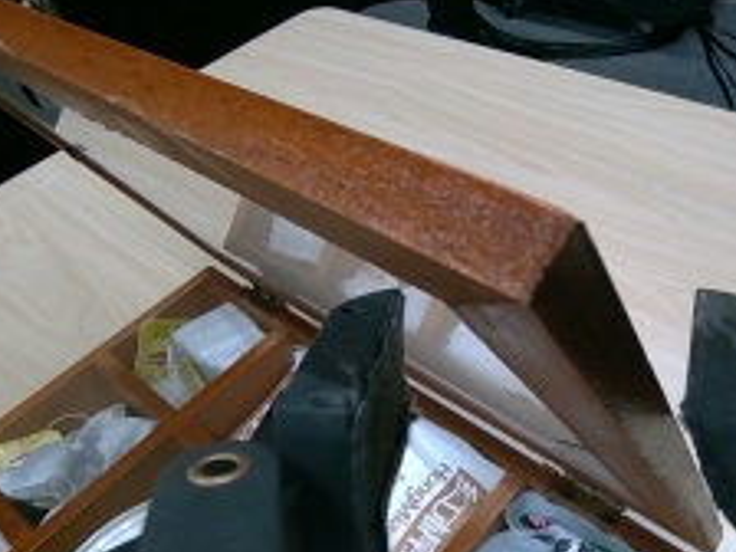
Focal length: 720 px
what is distance between the point at 96,241 and the point at 228,448
(Unit: cm)
Answer: 44.9
The point at 359,159 to the point at 372,326, how far, in cm?
Answer: 2.1
distance camera the point at 70,333
(Unit: cm)
Answer: 43.1
what is distance of the point at 372,326 to the camera
(Unit: cm)
Answer: 8.6
